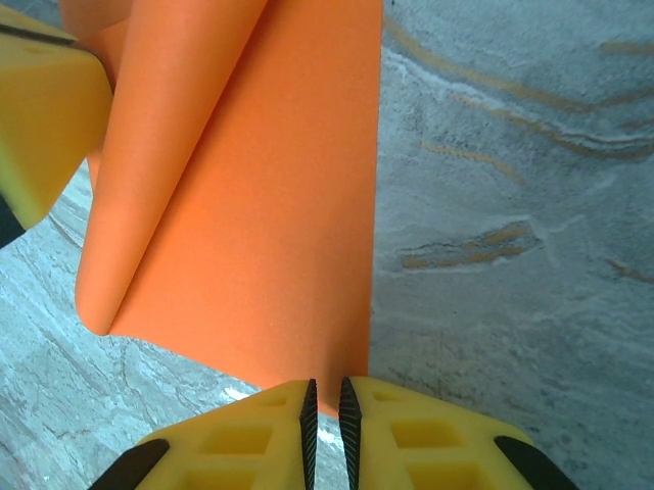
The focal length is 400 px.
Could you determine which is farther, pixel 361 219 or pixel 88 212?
pixel 88 212

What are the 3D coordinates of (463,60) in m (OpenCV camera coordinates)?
(0.022, -0.030, 0.065)

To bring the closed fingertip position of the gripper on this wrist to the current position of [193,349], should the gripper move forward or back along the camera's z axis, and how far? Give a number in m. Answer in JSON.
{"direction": "forward", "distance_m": 0.025}

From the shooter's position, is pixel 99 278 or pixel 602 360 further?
pixel 99 278

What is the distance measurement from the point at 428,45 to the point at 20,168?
3.29 inches

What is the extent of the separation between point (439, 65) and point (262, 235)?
52 mm

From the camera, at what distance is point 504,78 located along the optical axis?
0.062 m

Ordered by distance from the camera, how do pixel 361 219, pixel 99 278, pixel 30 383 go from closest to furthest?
pixel 361 219 → pixel 99 278 → pixel 30 383

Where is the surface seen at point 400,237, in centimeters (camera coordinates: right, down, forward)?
(1.4, -0.2, 7.8)

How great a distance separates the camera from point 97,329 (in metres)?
0.131

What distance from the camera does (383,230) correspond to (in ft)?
0.259

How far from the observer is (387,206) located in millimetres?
77

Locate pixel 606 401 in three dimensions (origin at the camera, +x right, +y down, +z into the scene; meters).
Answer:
(0.047, 0.026, 0.066)

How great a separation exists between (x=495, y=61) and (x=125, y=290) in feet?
0.371

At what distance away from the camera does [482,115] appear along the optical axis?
2.56 inches

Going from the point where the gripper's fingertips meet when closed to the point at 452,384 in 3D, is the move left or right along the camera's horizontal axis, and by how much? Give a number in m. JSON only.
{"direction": "right", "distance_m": 0.024}

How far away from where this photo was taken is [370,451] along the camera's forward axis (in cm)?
6.1

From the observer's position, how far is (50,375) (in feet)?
0.584

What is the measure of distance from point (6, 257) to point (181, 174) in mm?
130

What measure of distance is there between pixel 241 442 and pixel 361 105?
6.6cm

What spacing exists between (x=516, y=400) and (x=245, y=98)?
0.266ft

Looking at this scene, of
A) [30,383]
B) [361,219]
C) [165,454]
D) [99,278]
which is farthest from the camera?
[30,383]

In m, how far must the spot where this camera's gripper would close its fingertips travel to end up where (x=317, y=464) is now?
0.026

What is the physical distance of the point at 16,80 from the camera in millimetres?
76

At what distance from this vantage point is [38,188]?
0.285 feet

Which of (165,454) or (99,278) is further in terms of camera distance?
(99,278)

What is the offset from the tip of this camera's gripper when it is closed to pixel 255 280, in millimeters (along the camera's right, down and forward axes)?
(-19, -27, 5)
